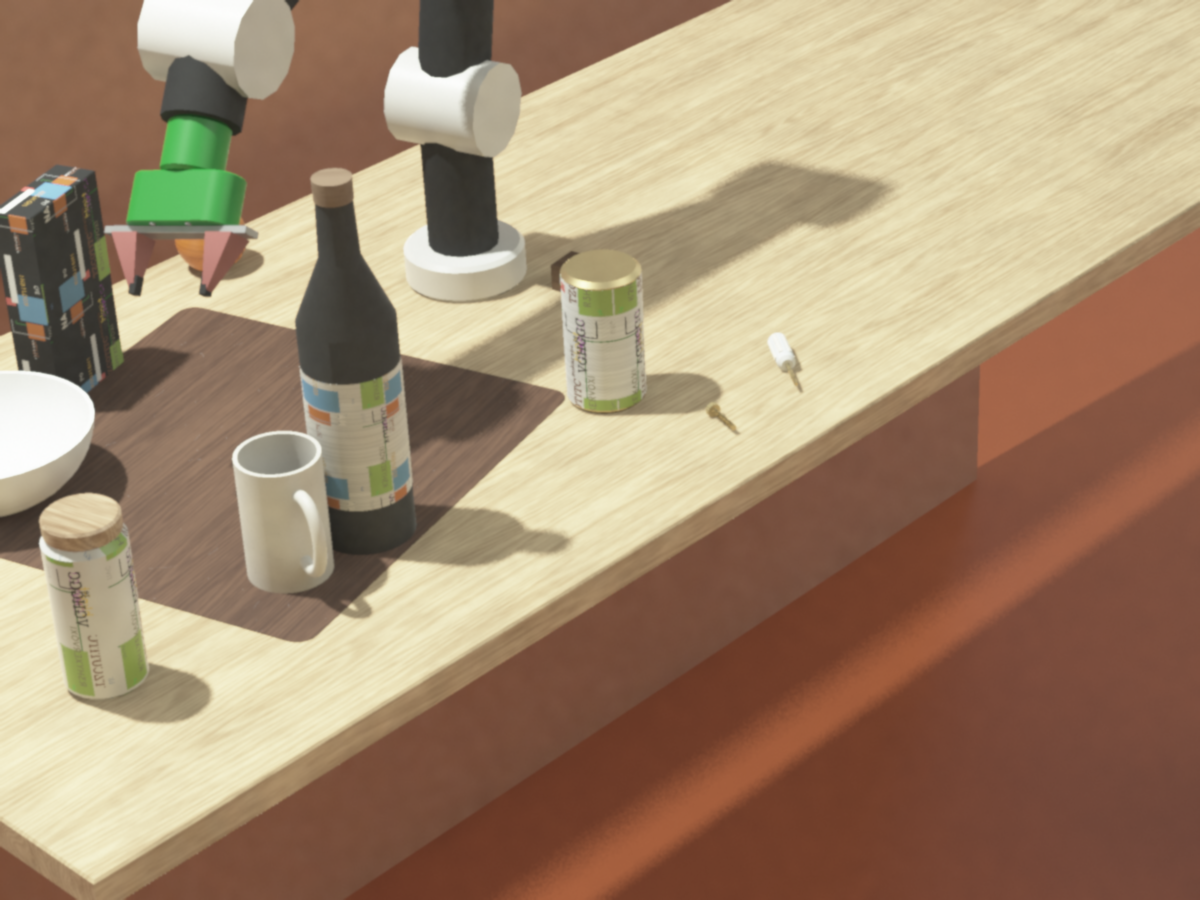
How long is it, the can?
around 0.4 feet
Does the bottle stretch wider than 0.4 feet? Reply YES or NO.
NO
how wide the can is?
Looks like 0.2 feet.
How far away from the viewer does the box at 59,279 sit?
The depth is 7.7 feet.
